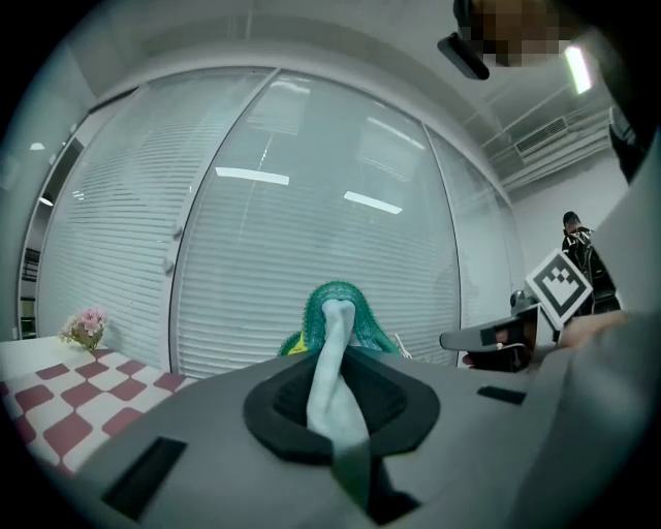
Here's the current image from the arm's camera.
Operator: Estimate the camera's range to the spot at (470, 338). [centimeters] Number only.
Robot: 13.6
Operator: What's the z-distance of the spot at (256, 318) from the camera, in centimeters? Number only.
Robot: 38.1
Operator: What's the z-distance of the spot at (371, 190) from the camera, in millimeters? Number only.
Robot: 560
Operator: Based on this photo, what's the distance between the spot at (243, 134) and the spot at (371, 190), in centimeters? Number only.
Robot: 53.9
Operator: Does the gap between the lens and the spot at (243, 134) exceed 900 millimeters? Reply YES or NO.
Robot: NO
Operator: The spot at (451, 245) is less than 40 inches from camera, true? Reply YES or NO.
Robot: YES
